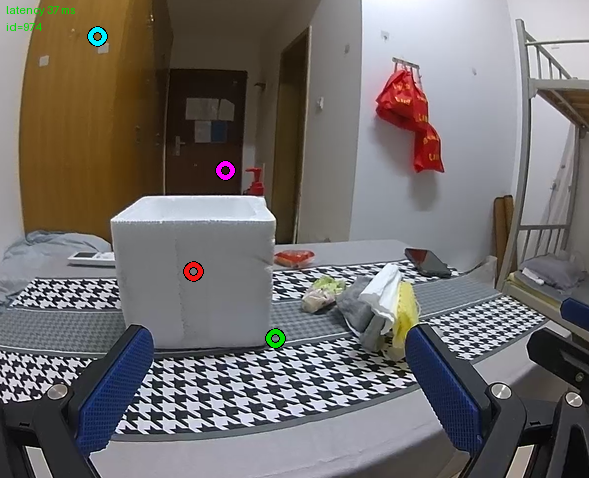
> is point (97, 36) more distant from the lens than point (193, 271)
Yep.
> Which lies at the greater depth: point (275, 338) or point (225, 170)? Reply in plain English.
Point (225, 170) is the more distant one.
